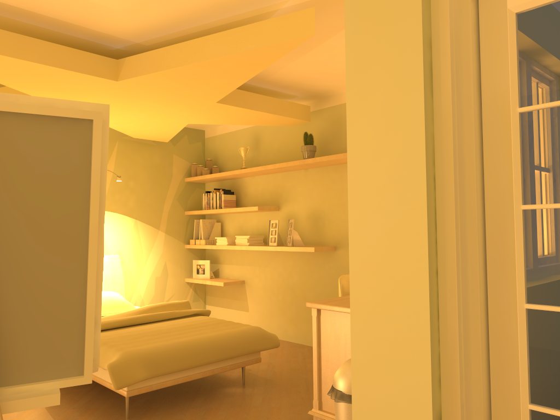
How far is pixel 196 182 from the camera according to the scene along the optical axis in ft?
19.5

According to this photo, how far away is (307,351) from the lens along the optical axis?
453cm

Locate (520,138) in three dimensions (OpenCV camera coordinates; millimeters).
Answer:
(816, -242, 1647)

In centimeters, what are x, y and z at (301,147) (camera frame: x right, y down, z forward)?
(20, -58, 453)

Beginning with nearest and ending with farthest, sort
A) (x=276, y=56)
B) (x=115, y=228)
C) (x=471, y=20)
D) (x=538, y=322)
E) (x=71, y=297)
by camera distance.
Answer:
(x=71, y=297), (x=538, y=322), (x=471, y=20), (x=276, y=56), (x=115, y=228)

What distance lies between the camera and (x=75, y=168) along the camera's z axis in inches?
45.9

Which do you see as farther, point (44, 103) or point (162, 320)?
point (162, 320)

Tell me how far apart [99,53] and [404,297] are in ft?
9.25

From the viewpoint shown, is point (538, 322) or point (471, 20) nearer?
point (538, 322)

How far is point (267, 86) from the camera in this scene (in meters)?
4.28

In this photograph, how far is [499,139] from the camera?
1681 millimetres

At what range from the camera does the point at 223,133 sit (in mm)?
5812

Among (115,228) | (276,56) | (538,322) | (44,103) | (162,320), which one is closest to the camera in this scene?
(44,103)

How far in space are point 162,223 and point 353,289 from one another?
408 centimetres

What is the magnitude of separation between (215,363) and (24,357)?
218 cm

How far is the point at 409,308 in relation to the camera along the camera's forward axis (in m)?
1.71

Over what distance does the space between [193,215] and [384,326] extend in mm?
4392

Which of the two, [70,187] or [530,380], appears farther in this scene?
[530,380]

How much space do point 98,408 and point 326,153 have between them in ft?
9.38

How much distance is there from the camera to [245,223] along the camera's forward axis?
5.47 m

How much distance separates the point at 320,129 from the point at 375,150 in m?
2.92

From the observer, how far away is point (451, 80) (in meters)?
1.68

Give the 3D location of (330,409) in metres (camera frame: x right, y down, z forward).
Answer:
(0.27, 1.10, 2.66)
